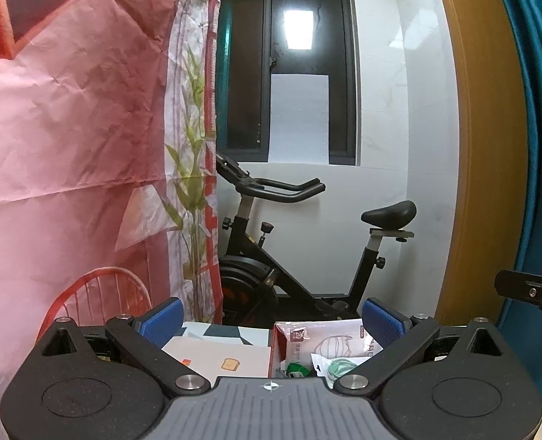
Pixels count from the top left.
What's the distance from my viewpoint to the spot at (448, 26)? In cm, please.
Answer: Roughly 68.6cm from the viewpoint.
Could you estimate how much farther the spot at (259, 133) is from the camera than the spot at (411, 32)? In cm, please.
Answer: About 48.2cm further away.
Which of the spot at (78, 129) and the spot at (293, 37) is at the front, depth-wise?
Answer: The spot at (78, 129) is nearer the lens.
